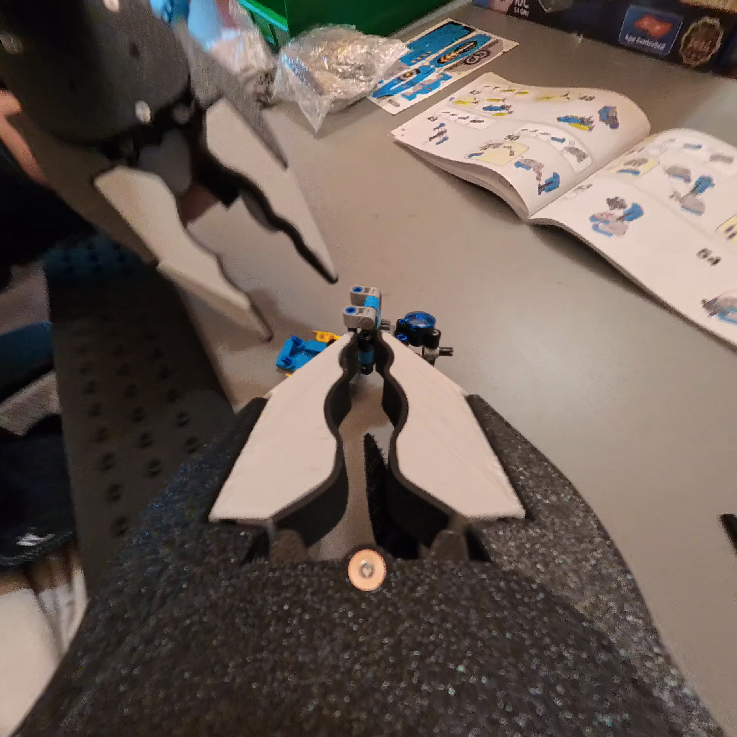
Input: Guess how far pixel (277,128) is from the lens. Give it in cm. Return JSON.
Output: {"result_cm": 38.0}
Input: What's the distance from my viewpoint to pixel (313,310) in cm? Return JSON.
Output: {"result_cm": 24.9}
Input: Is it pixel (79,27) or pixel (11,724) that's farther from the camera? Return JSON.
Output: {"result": "pixel (11,724)"}
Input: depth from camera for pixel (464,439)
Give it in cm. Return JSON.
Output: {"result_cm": 8.0}
